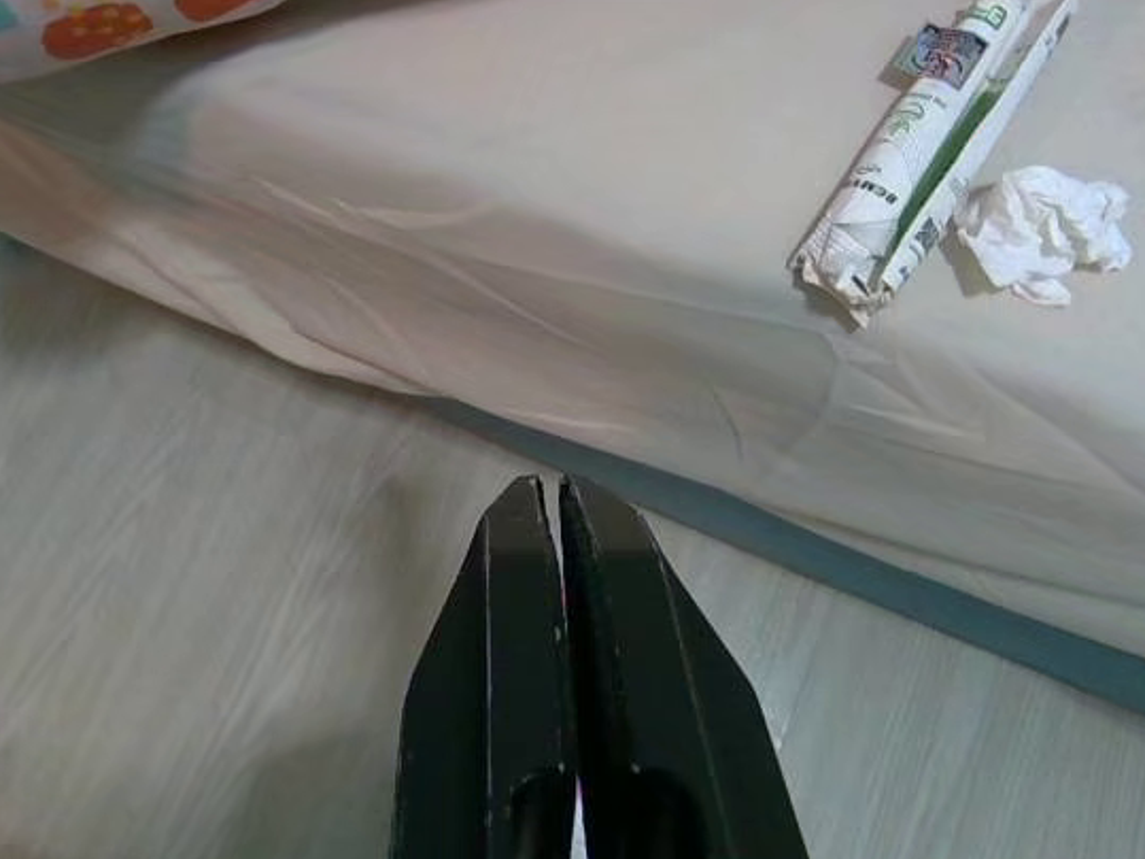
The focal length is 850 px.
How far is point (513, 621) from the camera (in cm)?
7.5
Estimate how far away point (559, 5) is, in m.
0.320
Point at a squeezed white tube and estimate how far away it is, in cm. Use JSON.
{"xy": [918, 141], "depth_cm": 27.8}
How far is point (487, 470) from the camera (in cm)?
71.1
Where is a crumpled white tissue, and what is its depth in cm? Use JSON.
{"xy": [1044, 228], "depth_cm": 26.5}
